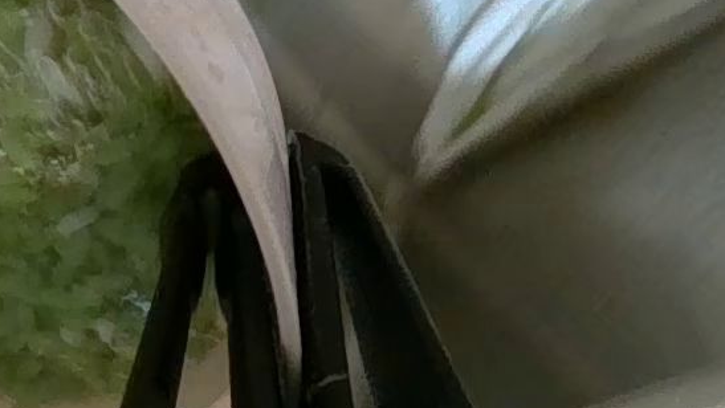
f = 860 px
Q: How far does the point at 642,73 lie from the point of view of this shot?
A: Seen from the camera, the point at 642,73 lies at a depth of 16.4 inches.
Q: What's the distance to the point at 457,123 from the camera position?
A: The distance from the camera to the point at 457,123 is 17.6 inches.
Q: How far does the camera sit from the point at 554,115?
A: From where the picture was taken, the point at 554,115 is about 17.0 inches away.
